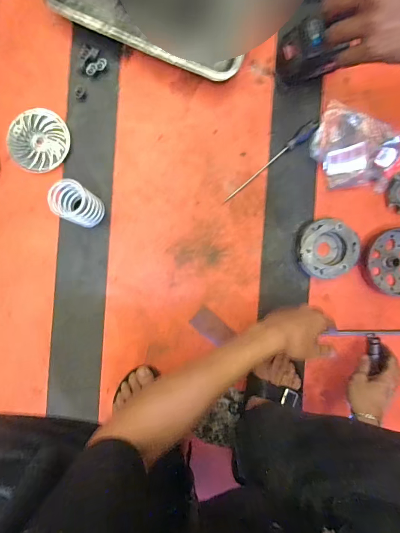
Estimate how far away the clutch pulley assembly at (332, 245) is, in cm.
61.3
